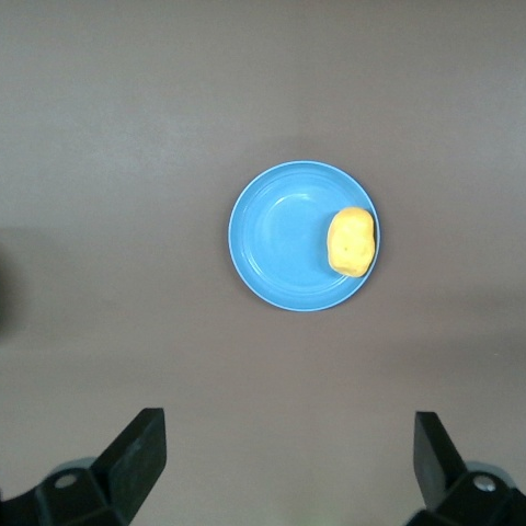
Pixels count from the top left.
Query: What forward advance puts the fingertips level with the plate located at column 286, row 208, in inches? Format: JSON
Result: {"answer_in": 16.6}
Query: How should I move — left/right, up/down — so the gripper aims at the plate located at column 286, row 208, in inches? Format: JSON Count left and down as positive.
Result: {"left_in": 1.3, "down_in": -3.4}
